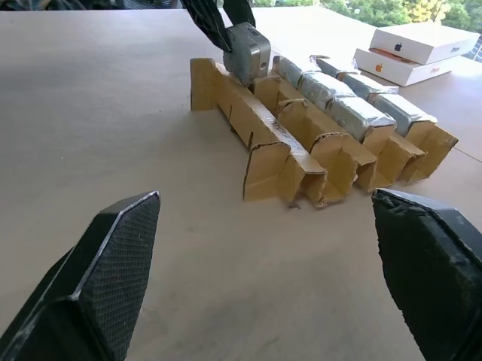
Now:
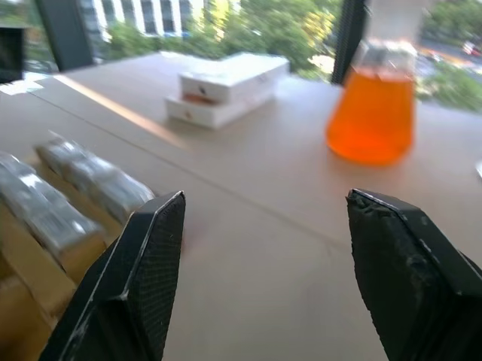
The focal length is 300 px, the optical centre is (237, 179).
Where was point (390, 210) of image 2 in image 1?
on the gripper
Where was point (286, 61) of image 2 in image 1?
[476, 34]
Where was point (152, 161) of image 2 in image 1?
hidden
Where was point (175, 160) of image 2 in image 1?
hidden
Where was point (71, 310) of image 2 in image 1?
on the gripper
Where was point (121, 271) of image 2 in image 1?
on the gripper
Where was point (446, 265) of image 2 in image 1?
on the gripper
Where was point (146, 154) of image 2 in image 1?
hidden
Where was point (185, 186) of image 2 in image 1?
hidden
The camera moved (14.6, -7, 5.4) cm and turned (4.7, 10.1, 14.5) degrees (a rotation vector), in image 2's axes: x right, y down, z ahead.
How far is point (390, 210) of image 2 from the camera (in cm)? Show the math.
Match in image 1: it moves with the camera, so can't triangulate
Estimated depth: about 7.5 cm
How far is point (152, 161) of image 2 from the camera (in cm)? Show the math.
Match in image 1: hidden, so can't triangulate
Estimated depth: about 33.8 cm
